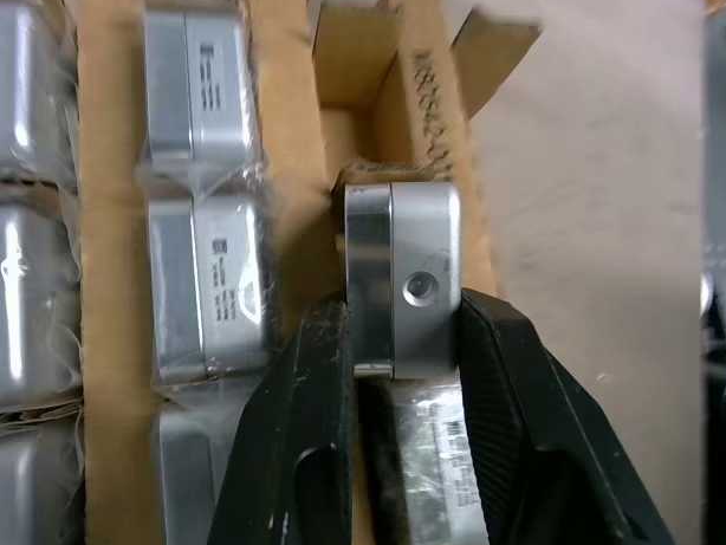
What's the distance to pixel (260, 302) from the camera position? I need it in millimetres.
About 95 mm.
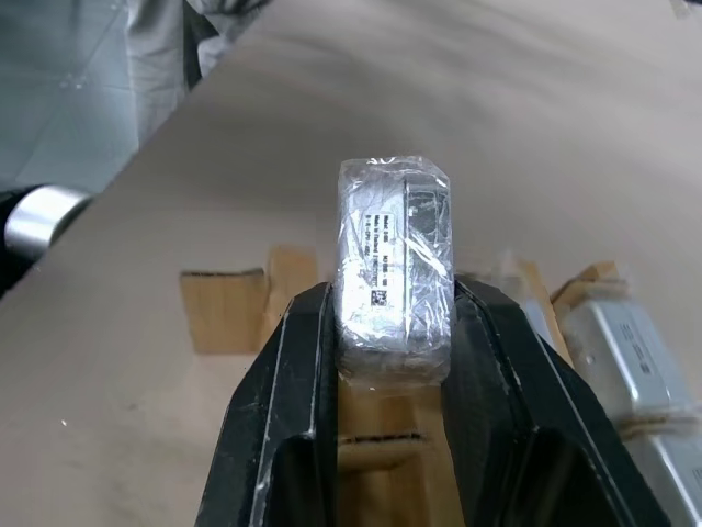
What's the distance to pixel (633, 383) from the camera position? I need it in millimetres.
About 132 mm.
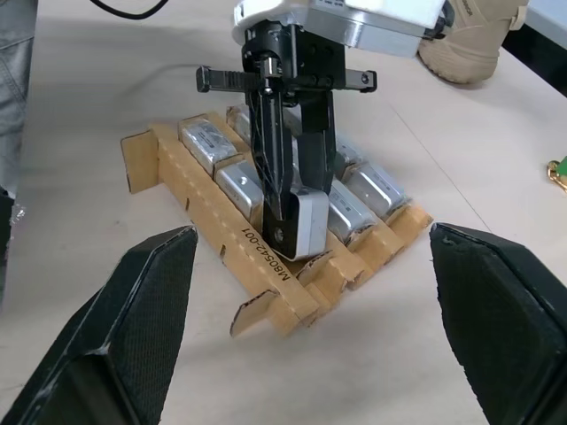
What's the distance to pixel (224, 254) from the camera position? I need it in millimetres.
About 240 mm.
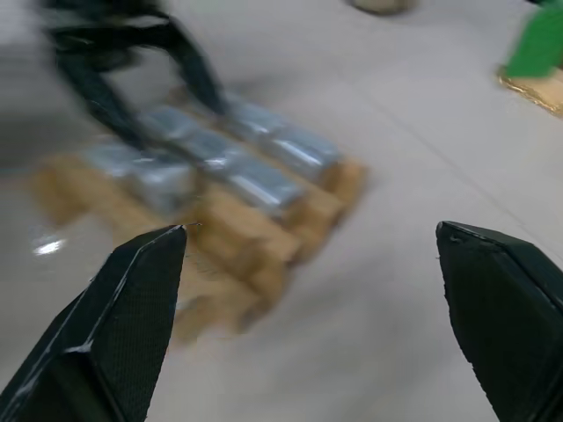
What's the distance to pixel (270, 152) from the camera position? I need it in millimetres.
About 257 mm.
